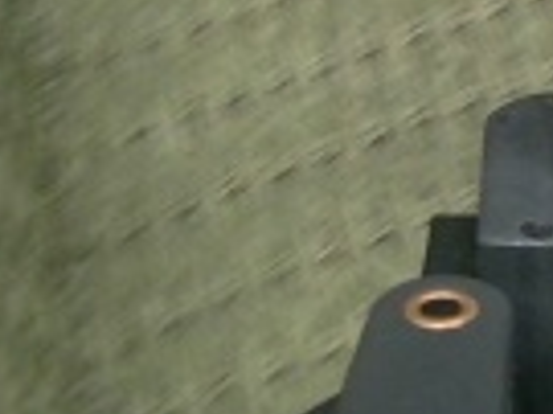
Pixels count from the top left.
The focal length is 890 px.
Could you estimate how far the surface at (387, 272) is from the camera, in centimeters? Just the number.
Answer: 22.1
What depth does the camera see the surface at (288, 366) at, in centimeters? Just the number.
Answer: 21.8
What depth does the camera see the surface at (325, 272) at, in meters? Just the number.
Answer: 0.226
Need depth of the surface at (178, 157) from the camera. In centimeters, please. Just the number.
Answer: 24.7
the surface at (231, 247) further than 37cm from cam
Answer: no
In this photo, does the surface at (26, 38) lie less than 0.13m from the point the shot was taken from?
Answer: no
